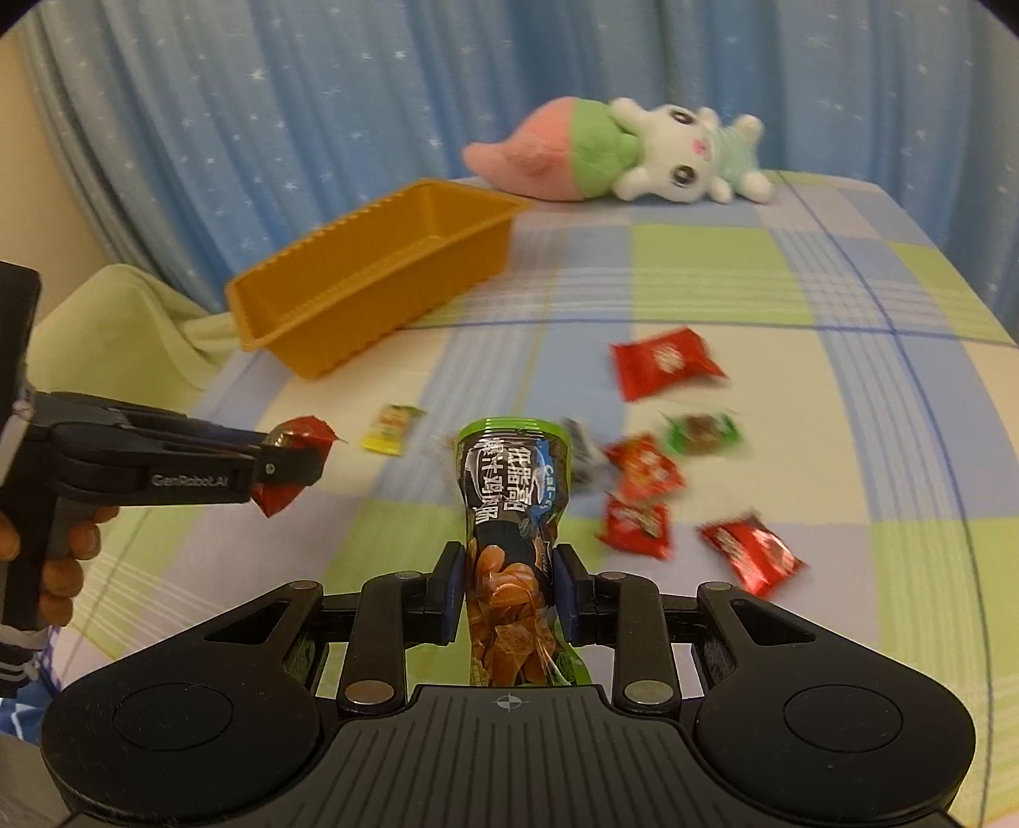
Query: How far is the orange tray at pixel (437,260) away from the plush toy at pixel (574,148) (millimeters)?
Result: 227 mm.
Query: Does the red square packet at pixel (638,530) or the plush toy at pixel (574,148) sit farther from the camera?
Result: The plush toy.
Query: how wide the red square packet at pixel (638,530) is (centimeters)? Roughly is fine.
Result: 2 cm.
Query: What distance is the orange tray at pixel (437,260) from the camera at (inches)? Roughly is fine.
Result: 14 in.
